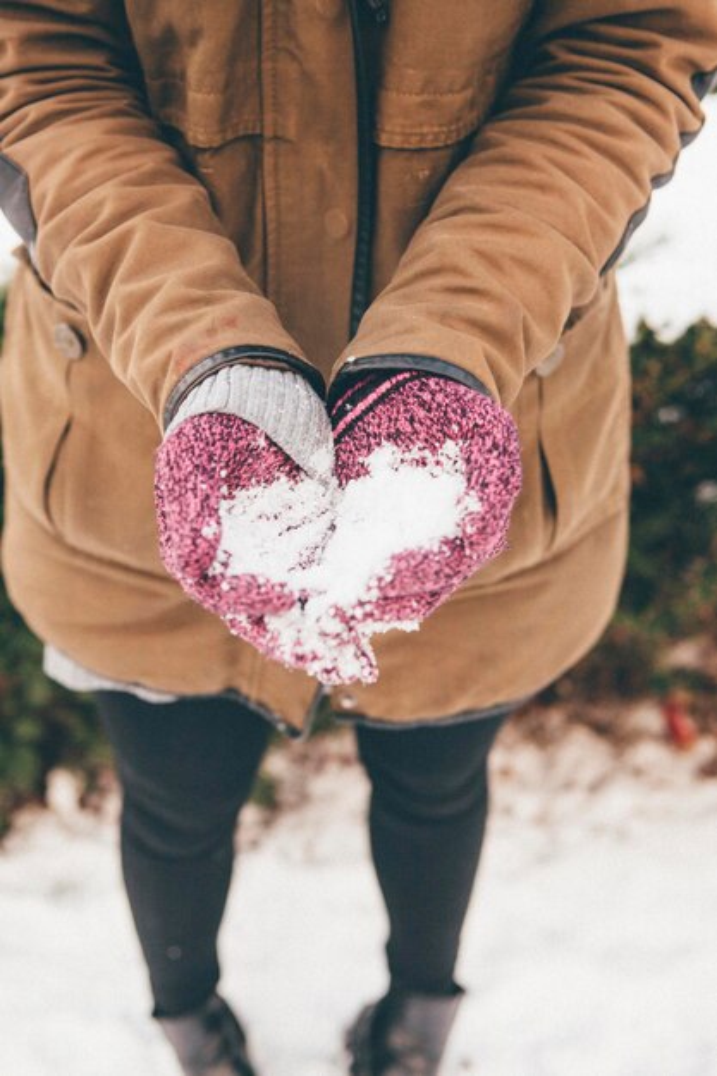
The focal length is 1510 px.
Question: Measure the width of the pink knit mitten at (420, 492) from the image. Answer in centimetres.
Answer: Around 10.3cm

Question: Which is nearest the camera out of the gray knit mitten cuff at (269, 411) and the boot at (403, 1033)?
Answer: The gray knit mitten cuff

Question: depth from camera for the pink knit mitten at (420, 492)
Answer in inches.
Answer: Around 34.5in

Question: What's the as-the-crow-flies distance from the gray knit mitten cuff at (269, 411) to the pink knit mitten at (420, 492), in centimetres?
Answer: Around 10.0cm

